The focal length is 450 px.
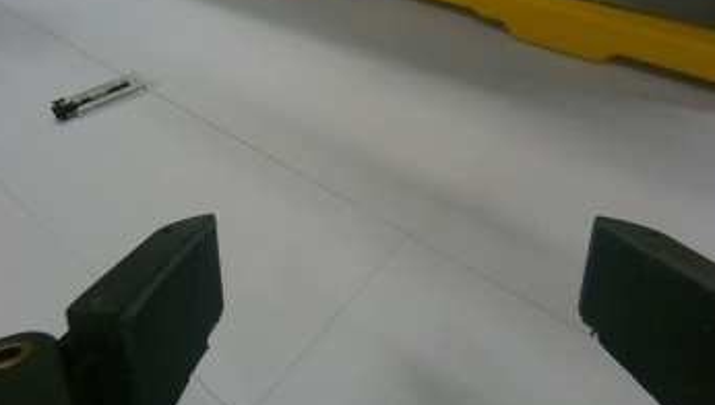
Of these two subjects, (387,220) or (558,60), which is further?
(558,60)

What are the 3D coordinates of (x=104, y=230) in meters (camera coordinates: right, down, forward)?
(-0.115, 0.013, 0.204)

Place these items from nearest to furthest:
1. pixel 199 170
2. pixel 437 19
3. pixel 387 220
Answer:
pixel 387 220, pixel 199 170, pixel 437 19

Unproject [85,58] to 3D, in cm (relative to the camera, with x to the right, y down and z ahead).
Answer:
(-18.1, -9.5, 30.0)

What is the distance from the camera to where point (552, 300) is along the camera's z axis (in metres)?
0.17

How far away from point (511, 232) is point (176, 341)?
0.14 metres

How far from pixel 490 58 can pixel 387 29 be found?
0.07m

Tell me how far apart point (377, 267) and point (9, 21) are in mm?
356

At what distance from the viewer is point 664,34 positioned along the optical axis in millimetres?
220

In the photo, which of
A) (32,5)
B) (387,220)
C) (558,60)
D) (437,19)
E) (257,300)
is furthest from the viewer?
(32,5)

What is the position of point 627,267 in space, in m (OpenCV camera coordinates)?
(0.051, 0.012, 0.085)

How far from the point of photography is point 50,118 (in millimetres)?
261

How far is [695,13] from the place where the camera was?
22.1 centimetres

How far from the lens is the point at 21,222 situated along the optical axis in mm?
210

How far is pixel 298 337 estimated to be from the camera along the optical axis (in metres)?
0.16

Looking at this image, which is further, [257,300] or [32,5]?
[32,5]

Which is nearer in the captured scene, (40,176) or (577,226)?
(577,226)

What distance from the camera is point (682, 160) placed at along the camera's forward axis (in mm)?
203

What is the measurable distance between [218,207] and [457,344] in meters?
0.12

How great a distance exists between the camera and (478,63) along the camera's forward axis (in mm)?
262

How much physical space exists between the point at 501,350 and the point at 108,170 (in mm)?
204

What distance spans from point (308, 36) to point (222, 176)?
12.8 cm

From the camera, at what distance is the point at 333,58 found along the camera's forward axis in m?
0.28
